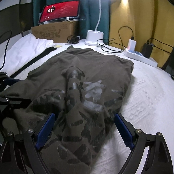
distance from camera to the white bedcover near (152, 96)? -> 16.9 cm
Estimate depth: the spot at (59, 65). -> 19.1 cm
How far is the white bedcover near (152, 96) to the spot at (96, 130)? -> 18.4 cm
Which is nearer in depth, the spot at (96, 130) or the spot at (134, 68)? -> the spot at (96, 130)
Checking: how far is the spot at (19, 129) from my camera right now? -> 8.5 cm
